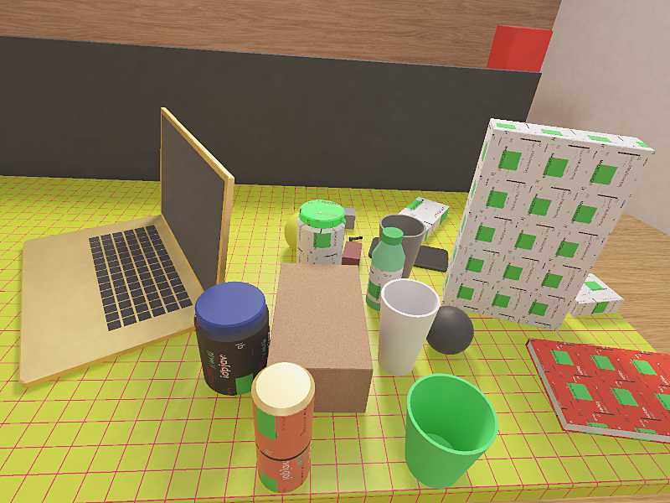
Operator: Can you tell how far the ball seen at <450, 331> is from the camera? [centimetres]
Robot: 49.7 cm
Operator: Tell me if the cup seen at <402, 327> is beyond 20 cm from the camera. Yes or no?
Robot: yes
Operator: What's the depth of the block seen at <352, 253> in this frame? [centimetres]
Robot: 68.0 cm
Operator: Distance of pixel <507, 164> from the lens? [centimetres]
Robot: 48.2 cm
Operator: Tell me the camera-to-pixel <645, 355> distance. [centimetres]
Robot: 53.9 cm
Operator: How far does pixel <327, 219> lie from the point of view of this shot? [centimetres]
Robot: 57.0 cm
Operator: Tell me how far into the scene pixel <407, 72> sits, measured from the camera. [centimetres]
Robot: 85.3 cm
